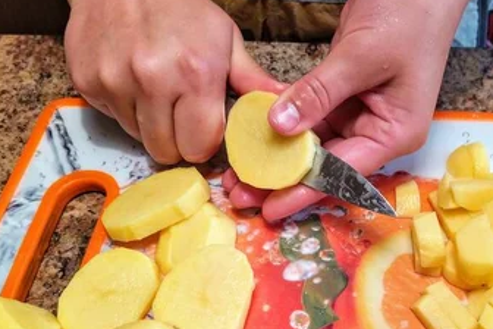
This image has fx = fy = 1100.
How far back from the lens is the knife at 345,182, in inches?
26.1in.
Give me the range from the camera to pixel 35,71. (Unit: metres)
0.802m.
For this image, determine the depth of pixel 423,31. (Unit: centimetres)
66.1cm.
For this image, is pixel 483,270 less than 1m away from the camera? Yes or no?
Yes.
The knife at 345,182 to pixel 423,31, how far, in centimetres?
10.2cm.
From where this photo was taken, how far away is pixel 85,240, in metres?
0.705m.
